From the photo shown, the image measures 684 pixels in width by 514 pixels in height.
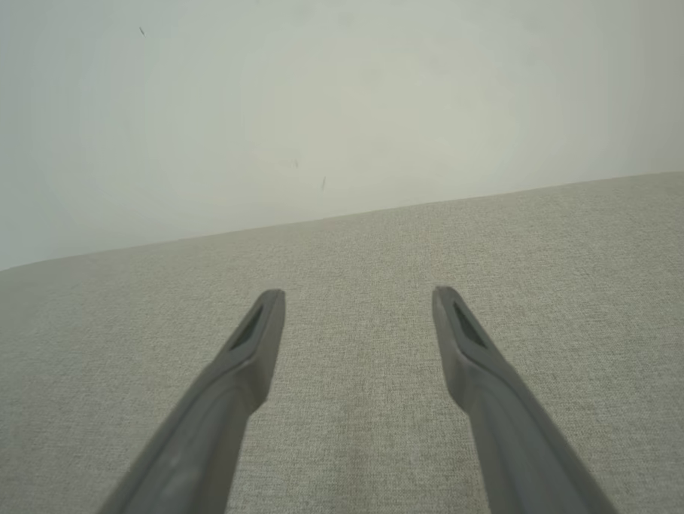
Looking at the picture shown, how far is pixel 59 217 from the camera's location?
69.2 centimetres

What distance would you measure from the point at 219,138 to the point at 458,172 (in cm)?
36.5

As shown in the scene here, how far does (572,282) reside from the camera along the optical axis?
0.790ft

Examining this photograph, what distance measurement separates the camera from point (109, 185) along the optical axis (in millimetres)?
648

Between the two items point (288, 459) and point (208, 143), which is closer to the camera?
point (288, 459)

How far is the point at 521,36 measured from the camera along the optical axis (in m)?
0.47

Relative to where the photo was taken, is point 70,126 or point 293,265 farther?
point 70,126

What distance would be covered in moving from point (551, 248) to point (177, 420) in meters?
0.29

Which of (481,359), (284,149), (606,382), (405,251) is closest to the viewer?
(481,359)

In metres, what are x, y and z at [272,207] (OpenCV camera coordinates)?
(-0.113, -0.080, 0.626)

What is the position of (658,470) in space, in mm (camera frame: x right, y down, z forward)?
(134, 90, 133)

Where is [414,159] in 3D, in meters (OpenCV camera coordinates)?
(0.110, -0.145, 0.556)

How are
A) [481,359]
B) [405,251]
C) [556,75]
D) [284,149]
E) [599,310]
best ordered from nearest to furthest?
[481,359] < [599,310] < [405,251] < [556,75] < [284,149]

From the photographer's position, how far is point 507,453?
0.06 meters

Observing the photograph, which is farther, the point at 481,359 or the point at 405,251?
the point at 405,251

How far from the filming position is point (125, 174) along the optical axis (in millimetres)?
635

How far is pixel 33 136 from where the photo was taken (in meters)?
0.63

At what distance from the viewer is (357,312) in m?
0.26

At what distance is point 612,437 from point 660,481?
0.02m

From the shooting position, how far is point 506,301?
238 mm

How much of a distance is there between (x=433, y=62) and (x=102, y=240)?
634mm

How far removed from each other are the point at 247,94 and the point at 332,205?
7.73 inches

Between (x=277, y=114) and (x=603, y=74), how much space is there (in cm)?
44.6
